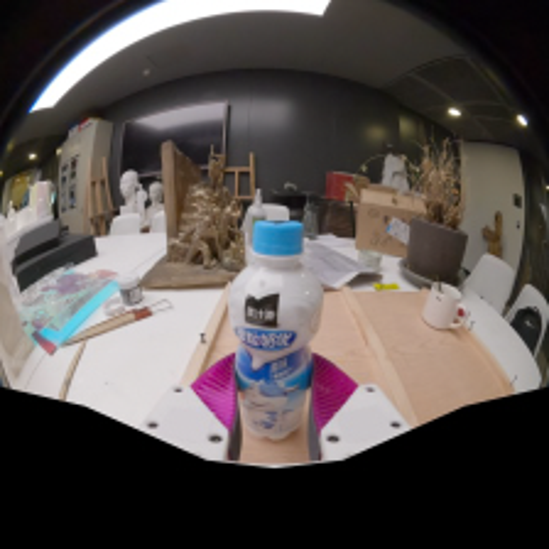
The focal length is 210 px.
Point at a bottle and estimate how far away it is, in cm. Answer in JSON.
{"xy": [275, 305], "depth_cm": 9.8}
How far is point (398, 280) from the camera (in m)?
0.602
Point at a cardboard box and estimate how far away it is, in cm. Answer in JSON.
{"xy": [376, 209], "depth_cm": 81.3}
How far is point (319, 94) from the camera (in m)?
1.921
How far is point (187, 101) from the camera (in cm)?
184.5
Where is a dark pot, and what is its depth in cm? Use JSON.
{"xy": [435, 253], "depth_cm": 49.7}
